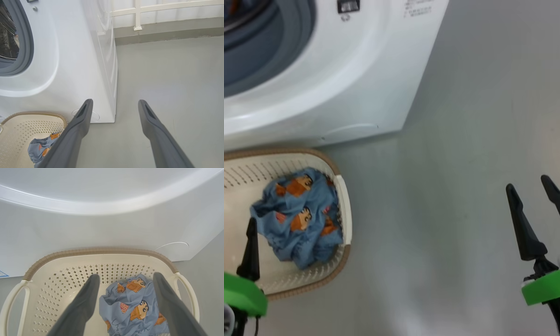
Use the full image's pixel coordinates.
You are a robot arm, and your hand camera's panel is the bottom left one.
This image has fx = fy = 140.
Operator: When you look at this photo, can you tell me which of the two, the point at (56, 205) or the blue garment at (133, 311), is positioned farther away from the camera that took it?
Robot: Looks like the blue garment at (133, 311).
Operator: From the camera, how far is the point at (79, 278)?
Robot: I'd say 35.8 centimeters.
Operator: How much farther off is the point at (112, 247) than the point at (33, 276)?
Robot: The point at (112, 247) is farther by 4.3 centimeters.
